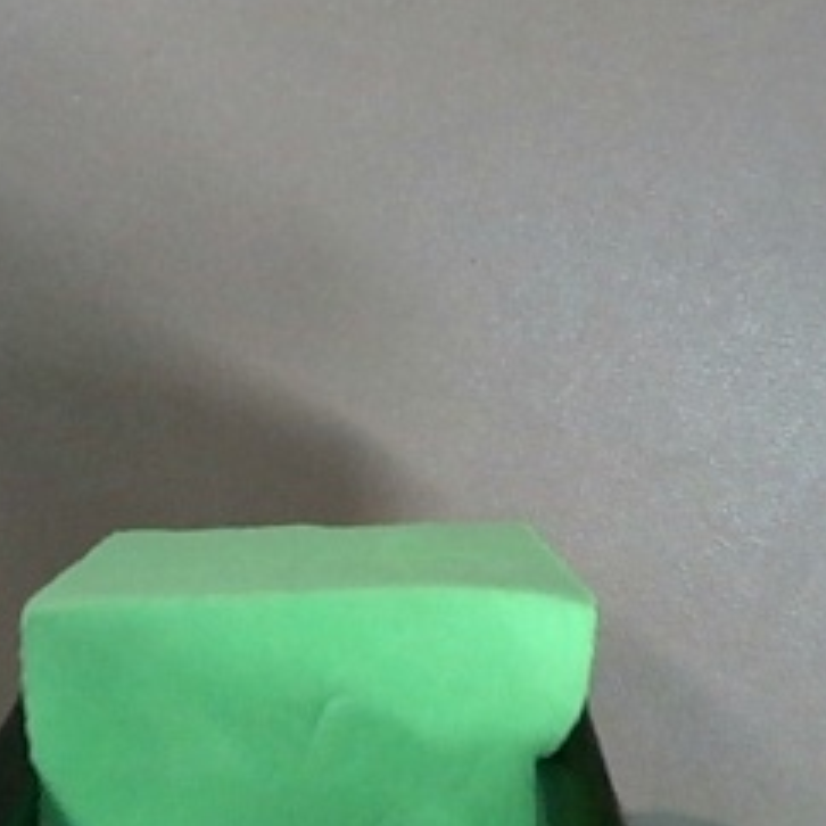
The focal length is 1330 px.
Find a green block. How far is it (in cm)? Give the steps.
Pixel: (295, 721)
Opposite edges: (46, 802), (534, 802)
Apparent size = 534 - 46 = 488 px
Physical size ≈ 4.8 cm
Depth = focal length * physical size / apparent size = 1330 * 4.8 / 488 = 13.1 cm
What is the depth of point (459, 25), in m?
0.24
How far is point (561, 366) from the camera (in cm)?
23.7
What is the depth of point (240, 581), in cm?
13.4
